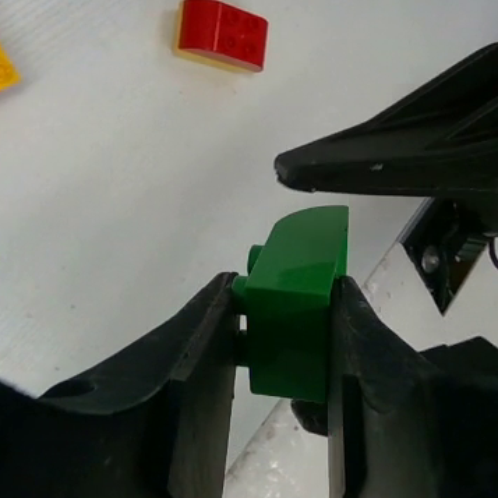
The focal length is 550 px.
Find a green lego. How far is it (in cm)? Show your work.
Location: (300, 281)
Edges: (232, 291), (330, 306)
Apparent size = √((330 − 232)² + (306 − 291)²) = 99 px
Real size ≈ 2.3 cm
Depth = focal length × real size / apparent size = 550 × 2.3 / 99 = 12.8 cm
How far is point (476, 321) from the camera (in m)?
0.654
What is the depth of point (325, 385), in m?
0.129
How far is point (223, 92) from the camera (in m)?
0.387
